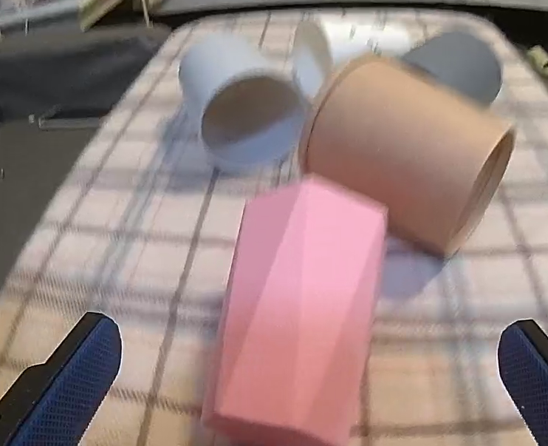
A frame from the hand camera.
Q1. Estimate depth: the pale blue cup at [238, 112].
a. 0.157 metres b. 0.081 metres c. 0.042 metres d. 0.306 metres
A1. d

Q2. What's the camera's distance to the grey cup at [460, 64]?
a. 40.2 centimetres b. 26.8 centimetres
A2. b

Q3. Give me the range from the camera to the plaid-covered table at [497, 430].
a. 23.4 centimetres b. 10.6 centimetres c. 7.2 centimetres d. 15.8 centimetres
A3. d

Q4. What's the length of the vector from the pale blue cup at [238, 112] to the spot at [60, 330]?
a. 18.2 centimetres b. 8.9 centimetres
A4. a

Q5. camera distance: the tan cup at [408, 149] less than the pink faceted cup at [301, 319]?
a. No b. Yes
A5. a

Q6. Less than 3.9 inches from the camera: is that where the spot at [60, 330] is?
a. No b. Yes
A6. a

